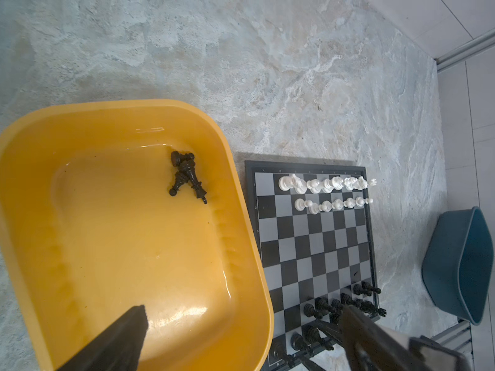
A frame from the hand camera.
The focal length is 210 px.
Question: What distance is the yellow tray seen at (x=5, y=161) from the robot's fingertips (millimetres)?
Answer: The gap is 164 mm.

